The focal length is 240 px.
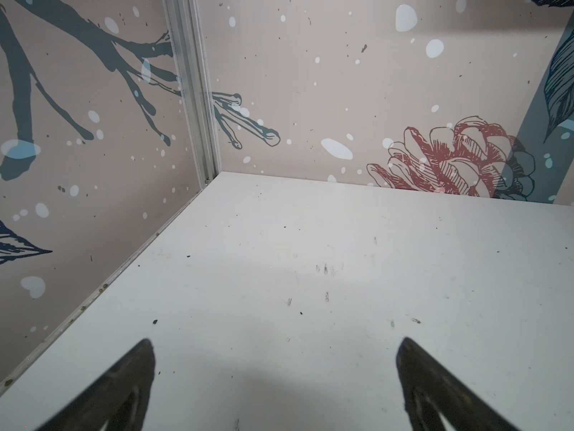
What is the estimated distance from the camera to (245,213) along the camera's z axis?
1.247 feet

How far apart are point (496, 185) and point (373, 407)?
44.2 cm

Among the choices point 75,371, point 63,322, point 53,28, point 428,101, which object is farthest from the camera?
point 428,101

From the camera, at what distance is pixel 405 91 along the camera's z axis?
0.41m

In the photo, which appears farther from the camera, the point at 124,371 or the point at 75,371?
the point at 75,371

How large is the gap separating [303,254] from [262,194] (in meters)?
0.16

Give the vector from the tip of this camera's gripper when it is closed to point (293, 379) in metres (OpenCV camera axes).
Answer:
(0.011, 0.073, 0.102)

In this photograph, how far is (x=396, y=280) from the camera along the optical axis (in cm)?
28.0

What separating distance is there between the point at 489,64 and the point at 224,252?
0.46 metres

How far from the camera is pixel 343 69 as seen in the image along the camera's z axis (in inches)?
16.09

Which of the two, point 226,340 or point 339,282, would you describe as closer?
point 226,340

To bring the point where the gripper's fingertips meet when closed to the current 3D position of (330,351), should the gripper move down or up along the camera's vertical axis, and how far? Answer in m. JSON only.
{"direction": "down", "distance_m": 0.061}

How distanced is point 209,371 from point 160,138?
13.77 inches

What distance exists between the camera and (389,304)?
0.25 meters

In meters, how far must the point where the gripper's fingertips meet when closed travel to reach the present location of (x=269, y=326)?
0.15

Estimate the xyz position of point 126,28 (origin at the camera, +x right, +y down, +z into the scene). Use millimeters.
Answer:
(-220, -237, 313)

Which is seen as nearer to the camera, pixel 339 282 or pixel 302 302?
pixel 302 302

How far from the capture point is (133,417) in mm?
81

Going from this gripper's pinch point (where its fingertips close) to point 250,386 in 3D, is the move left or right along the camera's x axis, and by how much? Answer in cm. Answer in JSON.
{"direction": "left", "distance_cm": 2.3}

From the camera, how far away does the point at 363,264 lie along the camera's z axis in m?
0.30

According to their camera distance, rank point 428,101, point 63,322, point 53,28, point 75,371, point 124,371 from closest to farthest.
point 124,371, point 75,371, point 53,28, point 63,322, point 428,101

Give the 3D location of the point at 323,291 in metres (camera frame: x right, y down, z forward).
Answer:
(0.039, 0.076, 0.265)

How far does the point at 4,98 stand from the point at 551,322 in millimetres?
542

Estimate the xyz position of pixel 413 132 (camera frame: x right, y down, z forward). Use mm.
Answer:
(221, -136, 435)

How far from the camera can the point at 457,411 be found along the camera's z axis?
2.67 inches

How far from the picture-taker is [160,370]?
19.8cm

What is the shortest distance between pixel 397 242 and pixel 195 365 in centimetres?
27.0
